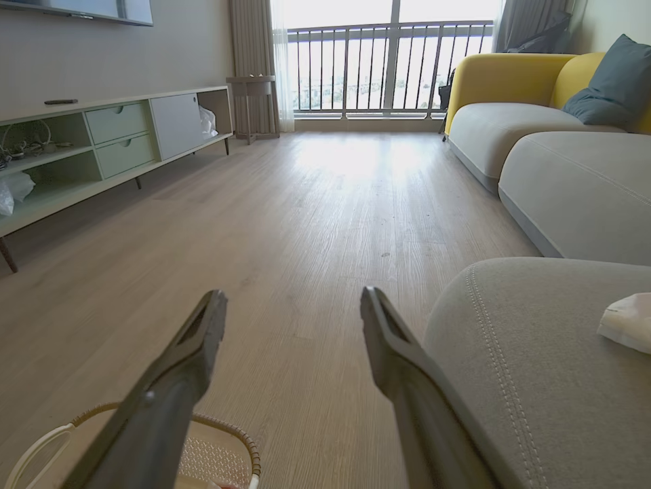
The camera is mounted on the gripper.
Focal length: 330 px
Query: Using depth, how far is the spot at pixel (341, 367) from the spot at pixel (359, 427)? (Unit: centimeters)
Result: 14.2
Query: Using depth, how far is the spot at pixel (221, 93) from the spot at pixel (240, 278)? (Unit: centimeters)
Result: 188.3
Query: Using depth, how far is the spot at pixel (356, 356) from the spot at pixel (30, 73)? (Unit: centimeters)
Result: 177.5
Query: Camera-to-spot at pixel (380, 40) range? (Unit: centimeters)
Result: 320.0
Query: Work out whether the spot at pixel (221, 93) or the spot at pixel (356, 356) is the more distant one.
Result: spot at pixel (221, 93)
